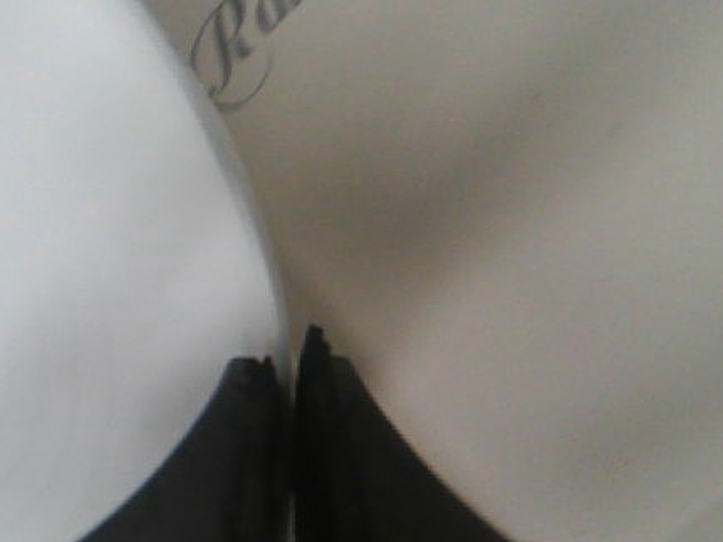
1. Does point (297, 148) appear deeper in the image than point (26, 41)?
yes
2. Is point (522, 539) farther from the camera than point (237, 465), or is it the other way around?
point (522, 539)
3. depth from camera for point (269, 259)
Report lengths in millimeters.
237 millimeters
4. Quick one: depth of point (118, 336) (millimeters)?
152 millimeters
5. How far apart, point to point, are point (26, 41) and point (237, 465) (millimeters)?
98 millimeters
6. Estimate the camera's range to point (166, 111). Report lengths in millimeters.
143 millimeters
